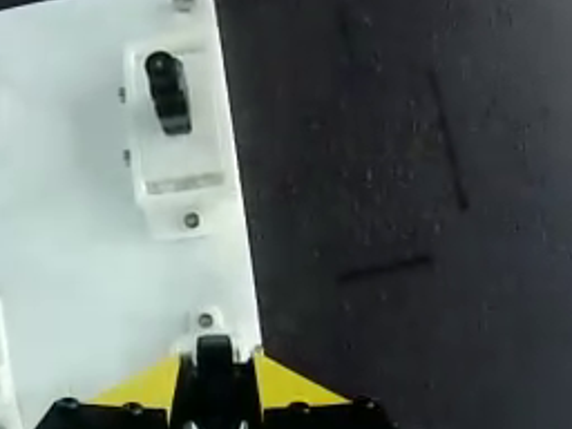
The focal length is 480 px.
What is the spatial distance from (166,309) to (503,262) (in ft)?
0.425

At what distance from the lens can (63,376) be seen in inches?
5.47

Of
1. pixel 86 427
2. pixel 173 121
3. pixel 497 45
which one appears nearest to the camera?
pixel 86 427

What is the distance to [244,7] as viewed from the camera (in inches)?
6.55

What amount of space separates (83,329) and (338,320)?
8.7 centimetres

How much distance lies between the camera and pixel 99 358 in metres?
0.141

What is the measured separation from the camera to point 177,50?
0.133 meters

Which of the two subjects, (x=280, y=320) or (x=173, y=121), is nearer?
(x=173, y=121)

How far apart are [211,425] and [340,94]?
0.401ft

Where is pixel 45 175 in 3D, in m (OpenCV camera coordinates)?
(-0.079, -0.013, 0.142)

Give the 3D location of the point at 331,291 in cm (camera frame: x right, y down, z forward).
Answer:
(1.6, 2.7, 16.3)

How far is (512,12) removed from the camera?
0.188 m

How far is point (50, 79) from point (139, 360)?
0.331 feet

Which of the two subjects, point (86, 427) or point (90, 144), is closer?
point (86, 427)

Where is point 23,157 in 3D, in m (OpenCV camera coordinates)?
(-0.088, -0.019, 0.141)

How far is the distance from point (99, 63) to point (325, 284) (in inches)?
4.31

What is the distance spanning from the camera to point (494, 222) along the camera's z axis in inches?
6.94

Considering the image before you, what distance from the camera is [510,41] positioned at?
185 millimetres

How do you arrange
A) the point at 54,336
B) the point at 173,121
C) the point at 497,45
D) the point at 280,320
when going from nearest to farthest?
the point at 173,121 < the point at 54,336 < the point at 280,320 < the point at 497,45

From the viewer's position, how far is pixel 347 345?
0.535 feet

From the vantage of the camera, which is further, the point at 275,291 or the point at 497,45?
the point at 497,45

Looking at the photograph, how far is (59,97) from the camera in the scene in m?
0.145

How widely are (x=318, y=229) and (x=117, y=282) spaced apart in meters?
0.070
